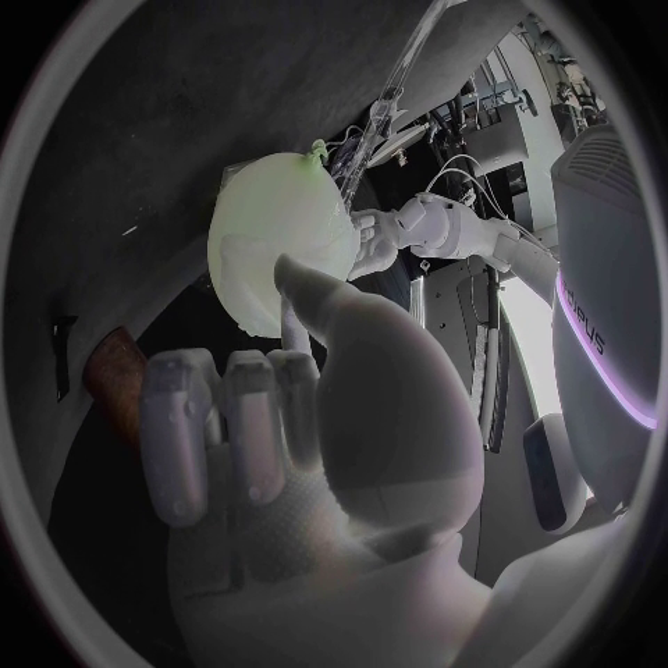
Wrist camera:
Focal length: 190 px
Prompt: What is the distance between the camera and the spot at (450, 348) (meters)? Return JSON.
Response: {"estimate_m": 1.63}

Prompt: What is the distance between the camera and the spot at (394, 285) (meters)? Return JSON.
Response: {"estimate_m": 2.06}

Prompt: What is the distance between the camera and the spot at (234, 150) (meters)? Return JSON.
Response: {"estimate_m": 0.12}

Prompt: What is the distance between the camera and the spot at (377, 184) (meters)? Return JSON.
Response: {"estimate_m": 2.12}

Prompt: What is the distance between the camera and the spot at (452, 281) (meters)? Return JSON.
Response: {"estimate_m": 2.02}

Prompt: What is the distance between the camera and the spot at (443, 283) (meters)? Return JSON.
Response: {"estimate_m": 2.12}

Prompt: Camera-to-spot at (482, 380) range (meters)? Return JSON.
Response: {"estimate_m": 0.54}

